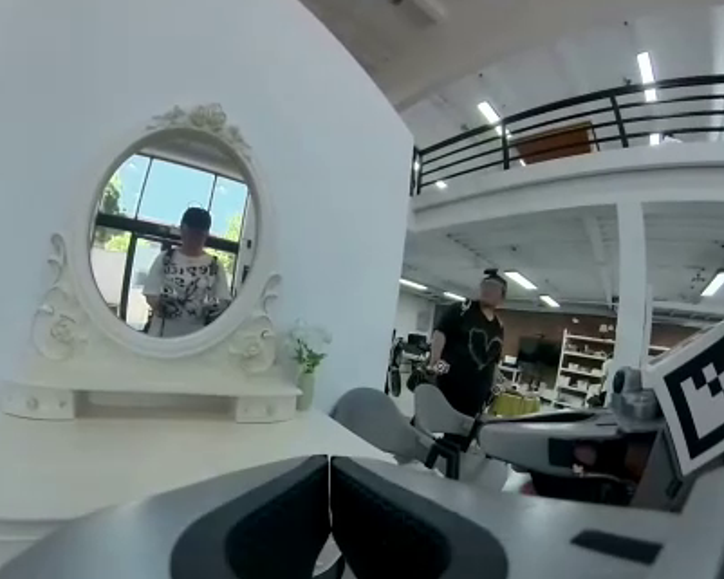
nearest pick (point (437, 123), point (157, 381)) ... point (157, 381)
nearest pick (point (533, 379), point (255, 235)) ... point (255, 235)
nearest pick (point (520, 183), point (284, 329)) ... point (284, 329)
point (558, 150) camera depth ... 292cm
d(point (558, 150), point (437, 123)) ... 176cm
estimated 3D distance, point (284, 329) to point (157, 381) ... 41cm
